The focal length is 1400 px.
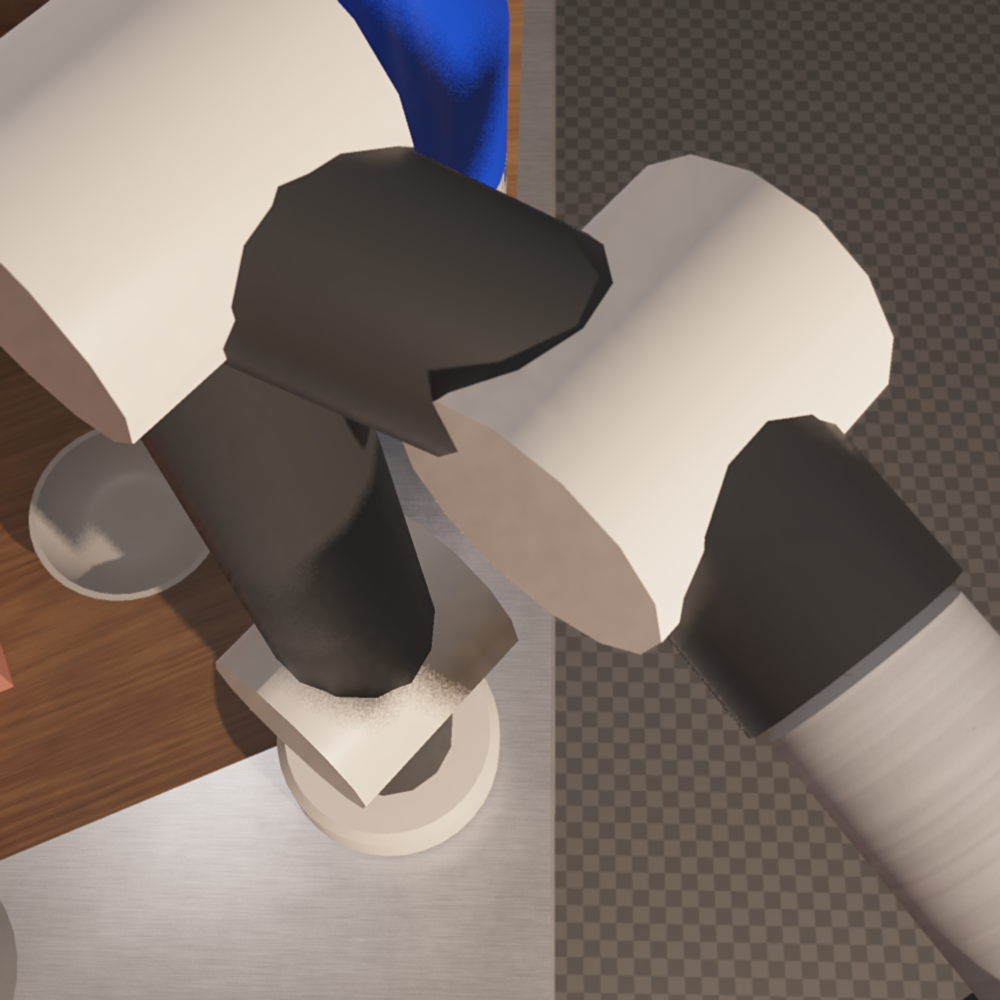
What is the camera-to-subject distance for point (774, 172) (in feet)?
5.486

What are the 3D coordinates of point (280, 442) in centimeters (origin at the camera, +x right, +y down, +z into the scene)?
(-5.1, -1.3, 32.9)

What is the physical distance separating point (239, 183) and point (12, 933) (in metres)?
0.453

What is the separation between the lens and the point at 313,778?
0.598 meters

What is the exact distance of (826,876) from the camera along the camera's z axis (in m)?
1.347

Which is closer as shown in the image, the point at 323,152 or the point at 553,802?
the point at 323,152

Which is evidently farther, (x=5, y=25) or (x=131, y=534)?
(x=131, y=534)

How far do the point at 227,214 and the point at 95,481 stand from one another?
0.453 metres

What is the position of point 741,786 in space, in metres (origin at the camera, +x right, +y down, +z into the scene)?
(0.238, 0.282, 1.380)

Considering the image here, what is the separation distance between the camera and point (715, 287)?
27.8 cm

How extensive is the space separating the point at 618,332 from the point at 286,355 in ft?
0.215

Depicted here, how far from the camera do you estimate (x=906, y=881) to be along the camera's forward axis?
27.6cm

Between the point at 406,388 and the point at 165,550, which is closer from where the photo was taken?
the point at 406,388

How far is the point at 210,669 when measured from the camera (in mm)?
653

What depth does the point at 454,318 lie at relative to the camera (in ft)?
0.889

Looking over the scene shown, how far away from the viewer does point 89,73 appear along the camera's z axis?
25.0 centimetres

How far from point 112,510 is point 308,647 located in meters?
0.287

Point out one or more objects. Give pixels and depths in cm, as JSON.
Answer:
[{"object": "bowl", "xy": [111, 522], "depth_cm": 67.7}]
